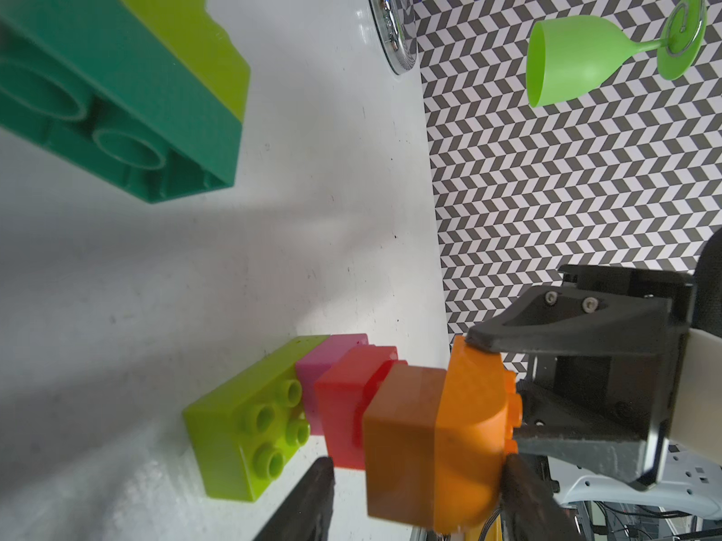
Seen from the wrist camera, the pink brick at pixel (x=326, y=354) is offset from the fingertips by 3.2 centimetres to the left.
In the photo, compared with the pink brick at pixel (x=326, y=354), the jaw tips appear lower.
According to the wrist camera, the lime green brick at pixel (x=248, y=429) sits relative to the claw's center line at 0.8 centimetres up.
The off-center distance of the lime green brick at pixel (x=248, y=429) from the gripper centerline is 4.9 centimetres to the left.
